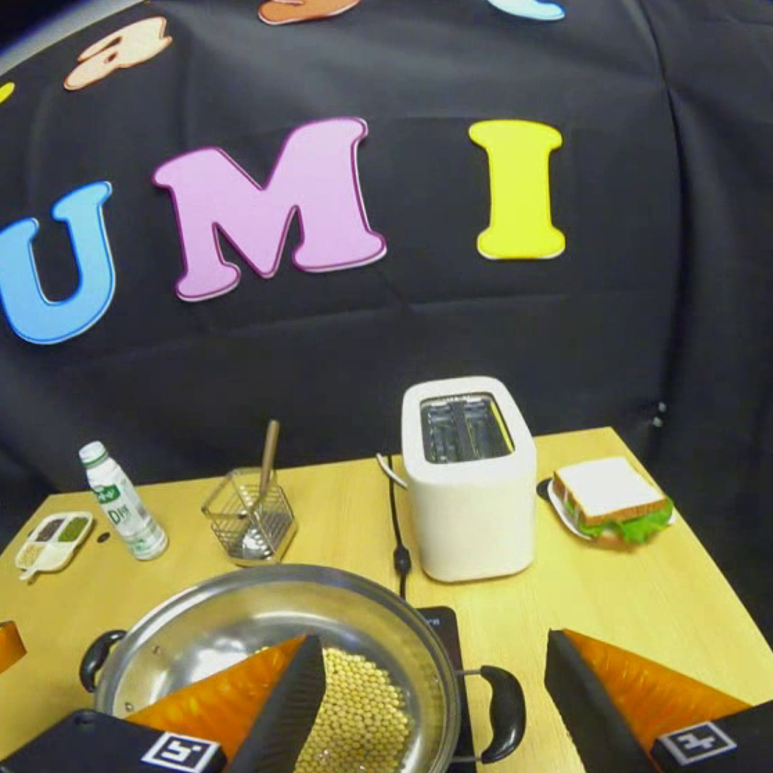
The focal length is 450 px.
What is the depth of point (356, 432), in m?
0.88
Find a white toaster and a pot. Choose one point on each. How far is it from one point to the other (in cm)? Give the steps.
White toaster: pixel (466, 488), depth ≈ 39.8 cm
Pot: pixel (218, 626), depth ≈ 32.2 cm
Difference in the image plane ≈ 25.0 cm
Depth difference = 39.8 - 32.2 = 7.6 cm
Straight-line distance = √(difference in the image plane² + depth difference²) = √(25.0² + 7.6²) = 26.1 cm
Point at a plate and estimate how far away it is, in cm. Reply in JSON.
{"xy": [565, 517], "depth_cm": 53.5}
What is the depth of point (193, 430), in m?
0.82
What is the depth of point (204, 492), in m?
0.71
